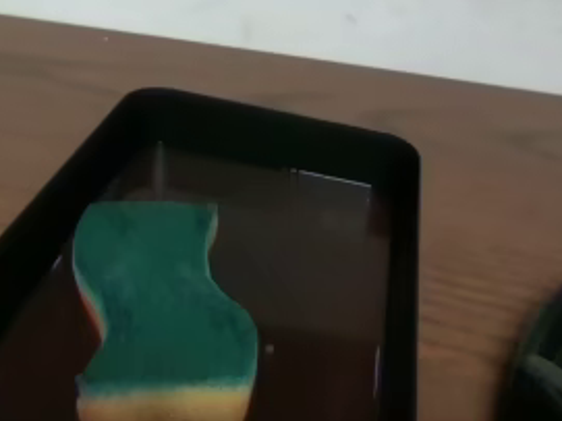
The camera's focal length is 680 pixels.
### Tell me how far into the scene the spot at (13, 235) sits, measured from the camera. Give it in cm.
~31 cm

### How far into the scene is the spot at (75, 195), counting from the camera? Give it in cm.
~36 cm

### Need depth of the spot at (189, 403) from the camera. Give it in cm.
~26 cm

### What's the straight distance from the spot at (75, 195) over to the spot at (347, 65)? Give it in cm.
~32 cm

